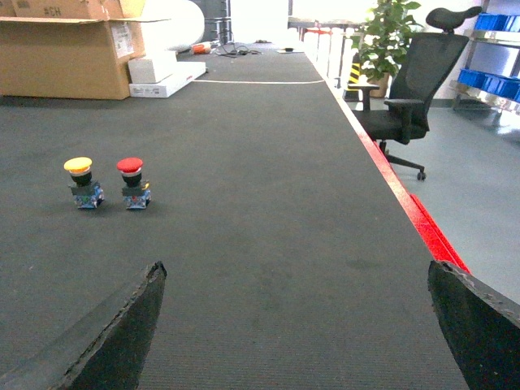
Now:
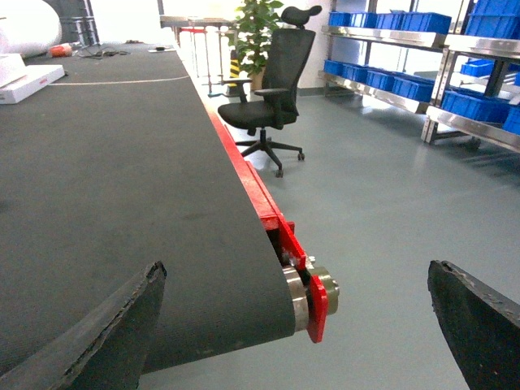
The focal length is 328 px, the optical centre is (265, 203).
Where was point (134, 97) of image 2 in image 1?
[271, 100]
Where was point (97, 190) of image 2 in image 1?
[247, 206]
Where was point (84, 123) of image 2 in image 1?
[226, 124]
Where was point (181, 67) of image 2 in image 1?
[313, 70]
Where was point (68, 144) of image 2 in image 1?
[213, 146]
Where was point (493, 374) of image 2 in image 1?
on the gripper
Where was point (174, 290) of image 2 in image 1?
[356, 375]
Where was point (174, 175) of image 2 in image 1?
[327, 201]
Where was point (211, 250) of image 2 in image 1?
[394, 322]
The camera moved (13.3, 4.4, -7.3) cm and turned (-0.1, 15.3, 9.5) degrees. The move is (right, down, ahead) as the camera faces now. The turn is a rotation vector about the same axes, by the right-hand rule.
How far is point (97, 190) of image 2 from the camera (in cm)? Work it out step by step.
In image 1: (247, 206)
Lens distortion: small
Without the rotation = (247, 206) rotated by (0.1, -15.3, -9.5) degrees = (157, 216)
Shift in x = 157 − 97 = 60 px
Pixels from centre = 157 − 265 = -108 px
Depth = (focal length × move right − pixels from centre × move ahead) ÷ shift = (328 × 13.3 − (-108) × (-7.3)) ÷ 60 = (4362.4 − 788.4) ÷ 60 = 3574 ÷ 60 = 59.6 cm
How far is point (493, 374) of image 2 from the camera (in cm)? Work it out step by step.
In image 1: it moves with the camera, so can't triangulate
Depth by eye ≈ 7.5 cm
